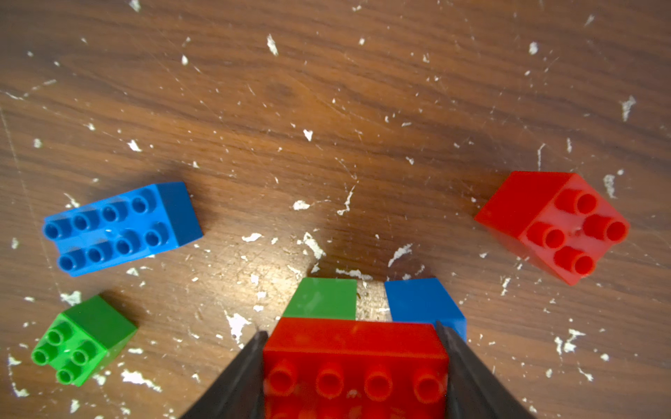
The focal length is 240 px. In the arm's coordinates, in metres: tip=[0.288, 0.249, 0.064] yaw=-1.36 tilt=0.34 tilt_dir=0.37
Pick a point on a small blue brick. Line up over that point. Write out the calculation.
Small blue brick: at (420, 300)
Going straight down, the gripper lands at: (347, 345)
Offset right in the picture ≈ 0.035 m
Offset up in the picture ≈ 0.007 m
Picture right, in the arm's axes = (cos(yaw), sin(yaw)) = (cos(-1.36), sin(-1.36)) = (0.209, -0.978)
Picture up, in the arm's axes = (-sin(yaw), cos(yaw)) = (0.978, 0.209)
Move = offset right · picture right + offset up · picture up = 0.035 · (0.209, -0.978) + 0.007 · (0.978, 0.209) = (0.014, -0.033) m
Goal = tip + move = (0.288, 0.249) + (0.014, -0.033) = (0.302, 0.216) m
Distance to move = √(0.014² + (-0.033)²) = 0.036 m
Already lined up (within 0.02 m)? 0.036 ≥ 0.02, so no
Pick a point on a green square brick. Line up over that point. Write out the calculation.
Green square brick: at (325, 297)
Going straight down, the gripper lands at: (347, 345)
Offset right in the picture ≈ -0.011 m
Offset up in the picture ≈ 0.010 m
Picture right, in the arm's axes = (cos(yaw), sin(yaw)) = (cos(-1.36), sin(-1.36)) = (0.209, -0.978)
Picture up, in the arm's axes = (-sin(yaw), cos(yaw)) = (0.978, 0.209)
Move = offset right · picture right + offset up · picture up = -0.011 · (0.209, -0.978) + 0.010 · (0.978, 0.209) = (0.007, 0.013) m
Goal = tip + move = (0.288, 0.249) + (0.007, 0.013) = (0.295, 0.262) m
Distance to move = √(0.007² + 0.013²) = 0.015 m
Already lined up (within 0.02 m)? 0.015 < 0.02, so yes
